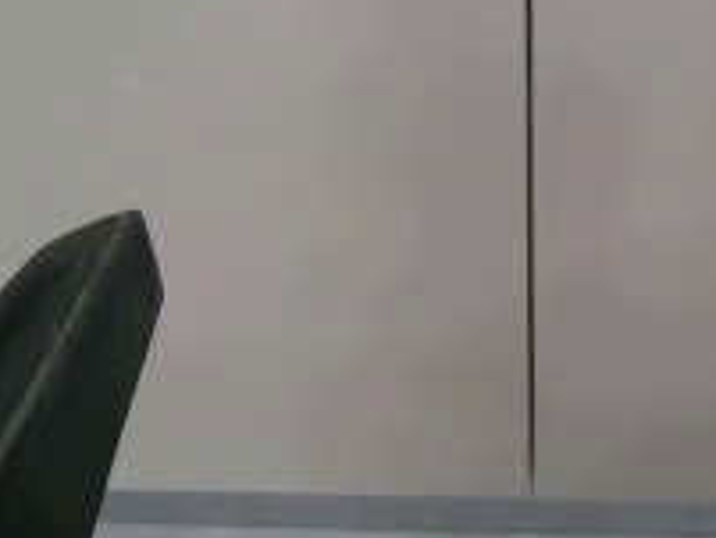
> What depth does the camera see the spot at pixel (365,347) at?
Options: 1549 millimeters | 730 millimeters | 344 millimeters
730 millimeters
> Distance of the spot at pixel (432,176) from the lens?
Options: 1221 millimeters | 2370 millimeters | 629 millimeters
629 millimeters
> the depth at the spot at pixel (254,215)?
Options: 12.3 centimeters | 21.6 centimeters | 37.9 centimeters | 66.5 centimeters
66.5 centimeters
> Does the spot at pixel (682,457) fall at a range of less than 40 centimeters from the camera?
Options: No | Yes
No
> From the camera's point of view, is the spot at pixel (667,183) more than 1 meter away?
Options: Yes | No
No
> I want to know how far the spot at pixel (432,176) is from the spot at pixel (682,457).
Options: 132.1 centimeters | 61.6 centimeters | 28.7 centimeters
28.7 centimeters
